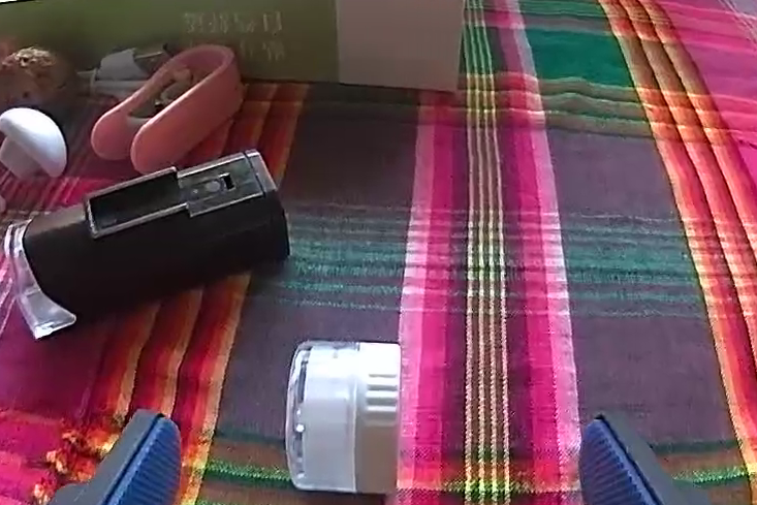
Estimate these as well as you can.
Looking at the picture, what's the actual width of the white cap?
1.9 cm
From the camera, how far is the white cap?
9.9 cm
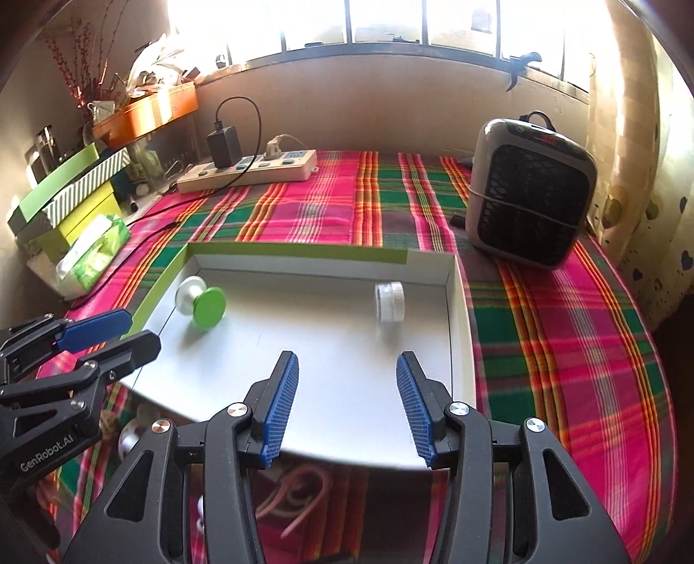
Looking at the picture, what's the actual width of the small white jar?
1.9 cm
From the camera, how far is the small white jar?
17.5 cm
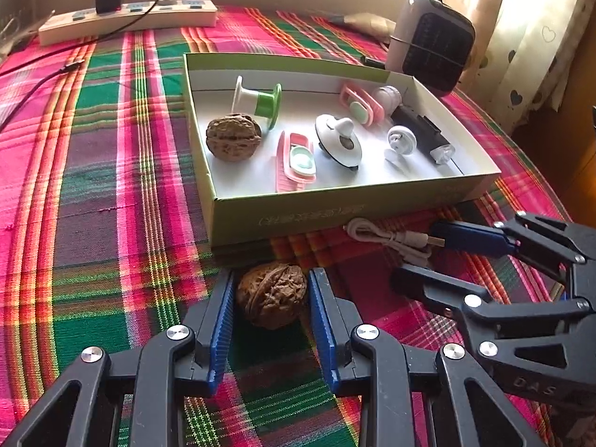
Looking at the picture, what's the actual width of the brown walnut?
2.8 cm
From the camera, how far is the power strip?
28.5 cm
